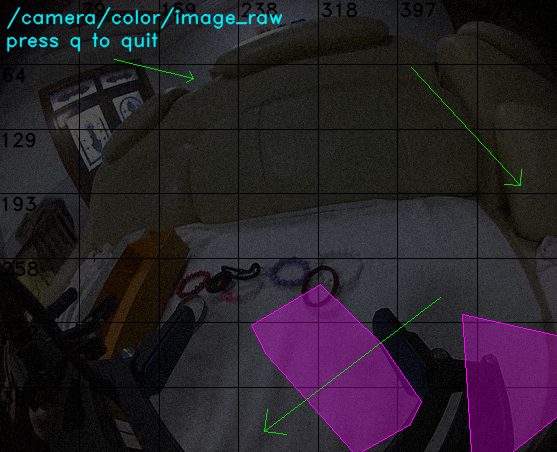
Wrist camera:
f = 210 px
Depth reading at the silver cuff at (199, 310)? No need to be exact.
292 mm.
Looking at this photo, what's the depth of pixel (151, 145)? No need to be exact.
628 mm.
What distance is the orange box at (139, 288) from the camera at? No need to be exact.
285 mm.
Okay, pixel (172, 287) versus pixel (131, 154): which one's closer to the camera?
Pixel (172, 287).
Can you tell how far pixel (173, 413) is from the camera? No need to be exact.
179 mm.
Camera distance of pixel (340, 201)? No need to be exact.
383 mm.
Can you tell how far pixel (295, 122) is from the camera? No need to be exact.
370 mm.
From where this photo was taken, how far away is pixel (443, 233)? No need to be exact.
253 mm.
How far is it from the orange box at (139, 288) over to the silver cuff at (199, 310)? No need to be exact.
109 mm.
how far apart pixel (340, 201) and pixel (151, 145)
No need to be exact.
710 mm.
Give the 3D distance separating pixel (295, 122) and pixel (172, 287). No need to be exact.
393 mm.
